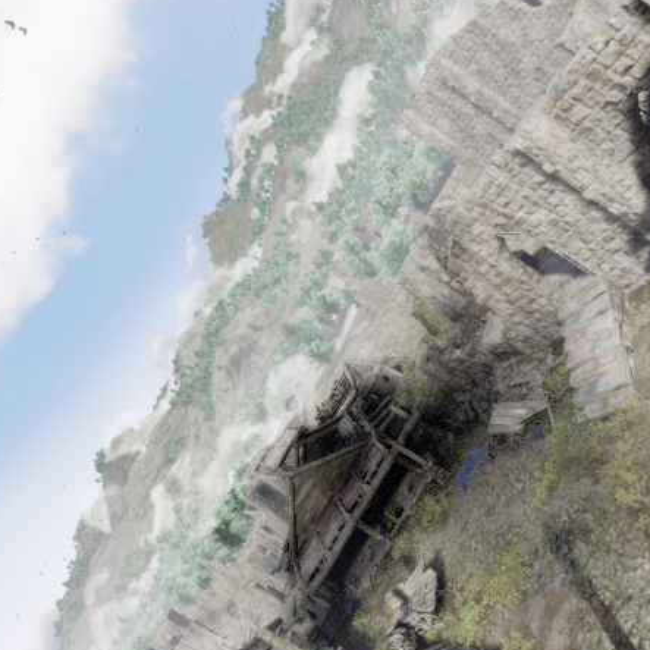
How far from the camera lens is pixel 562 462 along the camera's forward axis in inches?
639

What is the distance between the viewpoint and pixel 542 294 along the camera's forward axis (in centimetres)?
1964

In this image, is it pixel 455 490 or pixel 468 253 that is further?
pixel 455 490

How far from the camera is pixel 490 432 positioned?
20912 millimetres

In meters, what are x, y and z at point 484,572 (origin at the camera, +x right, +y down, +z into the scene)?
(5.91, 9.02, 16.79)

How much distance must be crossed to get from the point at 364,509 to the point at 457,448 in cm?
628

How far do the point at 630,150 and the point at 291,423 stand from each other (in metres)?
58.8

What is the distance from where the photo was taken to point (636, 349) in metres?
16.0

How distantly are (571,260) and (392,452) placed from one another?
14520 millimetres

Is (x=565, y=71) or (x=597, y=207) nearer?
(x=565, y=71)

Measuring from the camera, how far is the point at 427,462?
2442cm

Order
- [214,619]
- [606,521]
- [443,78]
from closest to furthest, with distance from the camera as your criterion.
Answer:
[606,521] < [443,78] < [214,619]

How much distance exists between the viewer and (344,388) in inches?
2289

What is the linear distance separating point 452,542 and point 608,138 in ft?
54.9

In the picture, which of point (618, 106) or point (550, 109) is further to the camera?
point (550, 109)

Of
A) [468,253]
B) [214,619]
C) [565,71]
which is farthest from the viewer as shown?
[214,619]

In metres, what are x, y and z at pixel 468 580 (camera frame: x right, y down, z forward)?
(5.52, 9.62, 17.46)

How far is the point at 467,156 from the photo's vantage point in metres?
37.6

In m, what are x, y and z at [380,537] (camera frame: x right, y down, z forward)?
(3.25, 11.81, 26.04)

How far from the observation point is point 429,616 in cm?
1772

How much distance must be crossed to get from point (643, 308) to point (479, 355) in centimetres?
910

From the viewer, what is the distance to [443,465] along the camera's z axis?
2466cm

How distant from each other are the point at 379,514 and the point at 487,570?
12.4 m
